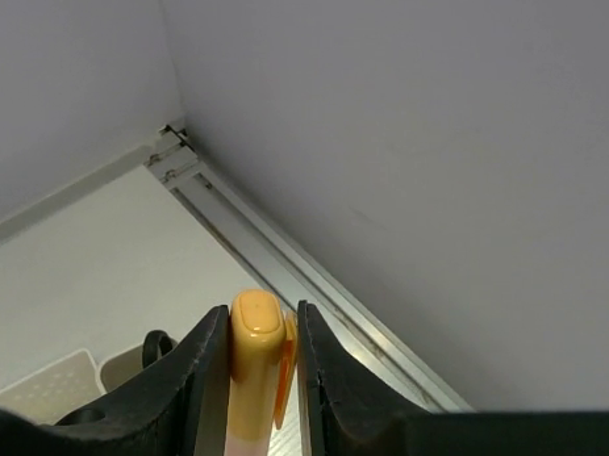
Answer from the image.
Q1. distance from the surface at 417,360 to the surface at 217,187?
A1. It's about 25.4 cm.

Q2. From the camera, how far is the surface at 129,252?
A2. Estimated at 45.2 cm.

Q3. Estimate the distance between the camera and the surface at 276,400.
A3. It's 15.3 cm away.

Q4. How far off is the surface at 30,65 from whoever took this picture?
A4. Maybe 42.2 cm.

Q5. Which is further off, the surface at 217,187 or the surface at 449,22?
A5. It's the surface at 217,187.

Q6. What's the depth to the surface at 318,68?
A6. 33.5 cm, roughly.

